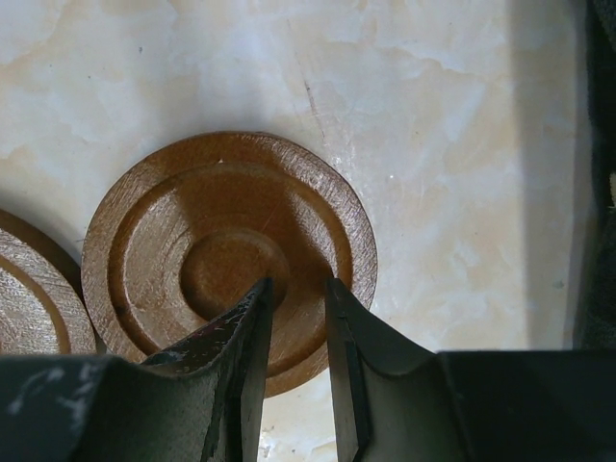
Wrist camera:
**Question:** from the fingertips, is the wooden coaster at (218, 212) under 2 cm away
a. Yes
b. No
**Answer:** b. No

